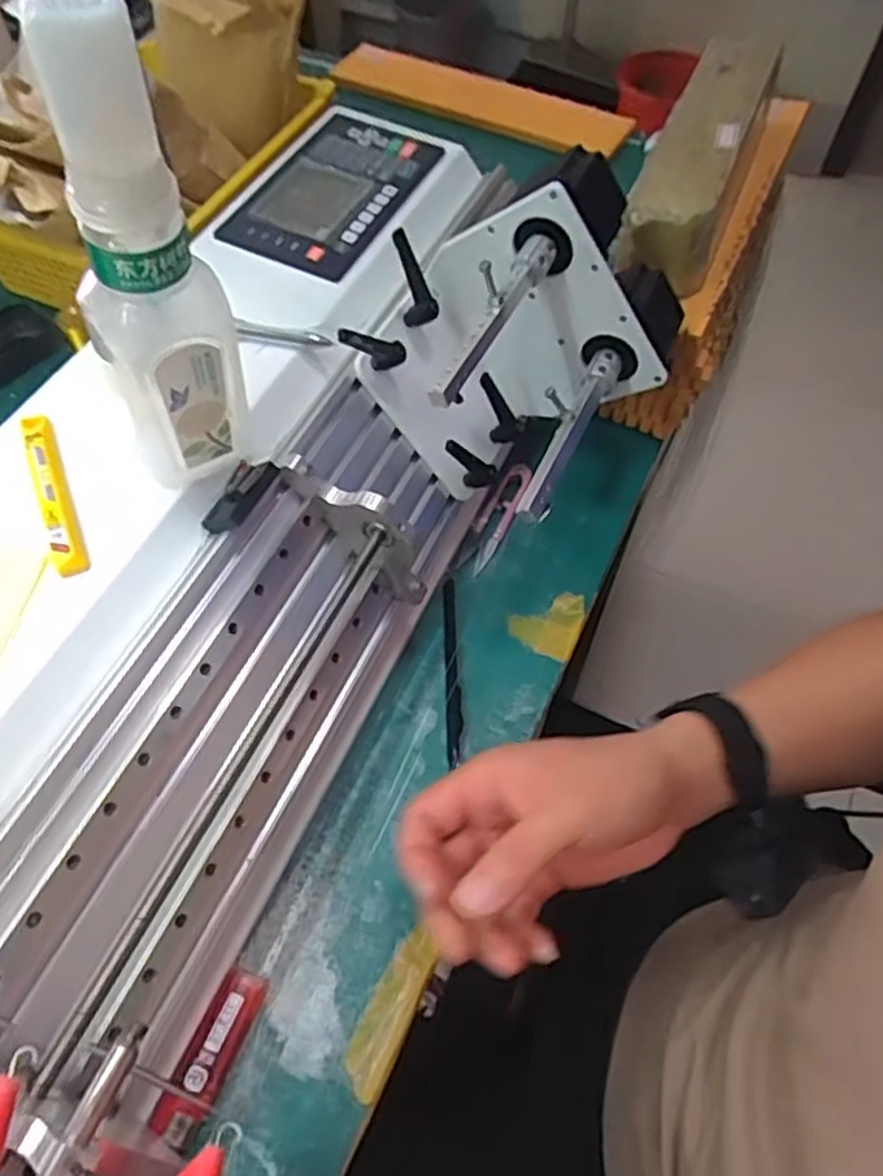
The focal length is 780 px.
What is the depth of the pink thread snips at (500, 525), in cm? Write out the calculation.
Opposite edges: (530, 469), (472, 575)
Actual size ≈ 8.8 cm
Apparent size = sqrt((530 - 472)^2 + (575 - 469)^2) = 121 px
Depth = focal length * actual size / apparent size = 780 * 8.8 / 121 = 56.7 cm
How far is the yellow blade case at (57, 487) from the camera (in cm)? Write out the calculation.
Opposite edges: (31, 416), (74, 576)
Actual size ≈ 8.4 cm
Apparent size = sqrt((74 - 31)^2 + (576 - 416)^2) = 166 px
Depth = focal length * actual size / apparent size = 780 * 8.4 / 166 = 39.5 cm
